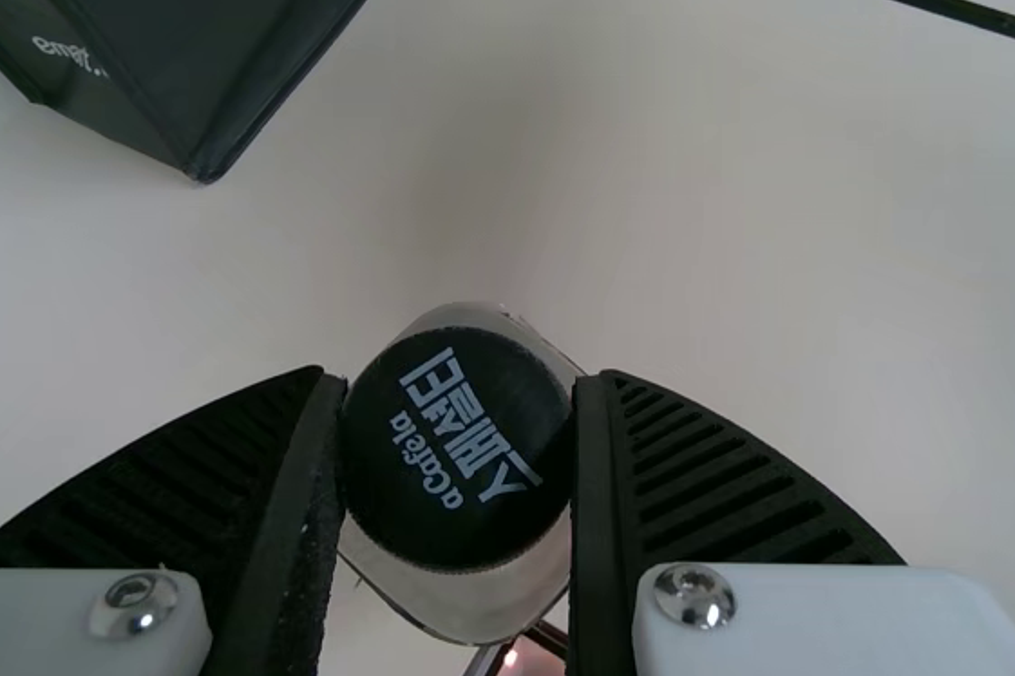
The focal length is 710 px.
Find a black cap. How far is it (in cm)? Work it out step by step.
Position in the image: (456, 422)
Opposite edges: (456, 328), (456, 570)
Apparent size = 570 − 328 = 242 px
Real size ≈ 3.9 cm
Distance from the camera = focal length × real size / apparent size = 710 × 3.9 / 242 = 11.4 cm
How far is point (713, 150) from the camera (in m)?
0.363
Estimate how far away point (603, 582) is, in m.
0.079
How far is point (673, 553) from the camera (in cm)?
8.1
